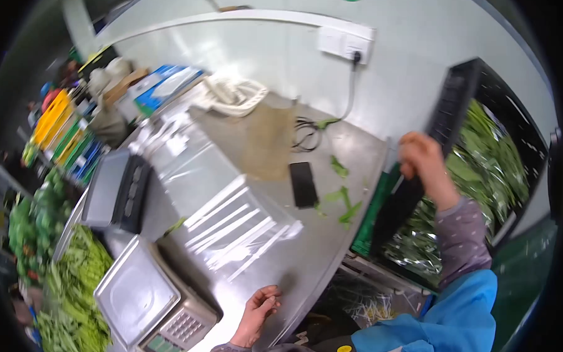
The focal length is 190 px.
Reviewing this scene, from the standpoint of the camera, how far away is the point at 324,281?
0.45 metres

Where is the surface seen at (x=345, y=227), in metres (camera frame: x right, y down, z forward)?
(0.202, 0.161, 0.561)

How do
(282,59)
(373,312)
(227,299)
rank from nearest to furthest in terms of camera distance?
1. (227,299)
2. (282,59)
3. (373,312)

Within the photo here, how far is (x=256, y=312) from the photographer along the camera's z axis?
312 millimetres

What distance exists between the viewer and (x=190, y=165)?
0.68 meters

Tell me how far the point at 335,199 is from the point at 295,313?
37.8 centimetres

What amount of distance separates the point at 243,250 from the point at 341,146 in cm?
55.6

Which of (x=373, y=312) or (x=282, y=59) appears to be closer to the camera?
(x=282, y=59)

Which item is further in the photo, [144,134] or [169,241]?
[144,134]

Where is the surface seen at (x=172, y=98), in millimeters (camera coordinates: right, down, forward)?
(-600, -436, 877)

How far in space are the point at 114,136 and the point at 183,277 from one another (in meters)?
2.17

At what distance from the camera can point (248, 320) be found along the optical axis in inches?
11.66

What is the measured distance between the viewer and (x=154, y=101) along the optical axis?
36.83 inches

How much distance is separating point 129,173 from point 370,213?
3.318 ft

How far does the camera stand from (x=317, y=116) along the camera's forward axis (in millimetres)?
835

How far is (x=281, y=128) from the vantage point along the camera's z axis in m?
0.74

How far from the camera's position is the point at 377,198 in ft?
2.54

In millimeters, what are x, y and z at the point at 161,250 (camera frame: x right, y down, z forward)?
(-392, 245, 504)

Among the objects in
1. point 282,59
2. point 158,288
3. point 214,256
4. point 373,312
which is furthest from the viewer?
point 373,312

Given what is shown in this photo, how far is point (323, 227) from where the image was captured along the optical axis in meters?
0.56

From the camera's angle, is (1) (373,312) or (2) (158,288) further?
(1) (373,312)

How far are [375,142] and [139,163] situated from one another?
97.0 centimetres

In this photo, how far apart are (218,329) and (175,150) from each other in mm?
701
